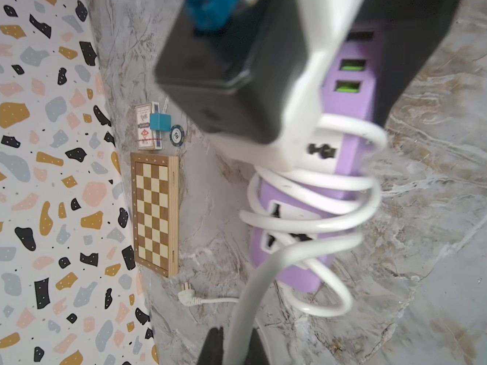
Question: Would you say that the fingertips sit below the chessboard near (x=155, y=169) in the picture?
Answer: Yes

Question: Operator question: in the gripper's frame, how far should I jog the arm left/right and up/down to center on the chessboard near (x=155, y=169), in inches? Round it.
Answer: Left: 6 inches; down: 3 inches

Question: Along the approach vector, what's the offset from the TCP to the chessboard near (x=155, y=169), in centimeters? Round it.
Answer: 41 centimeters

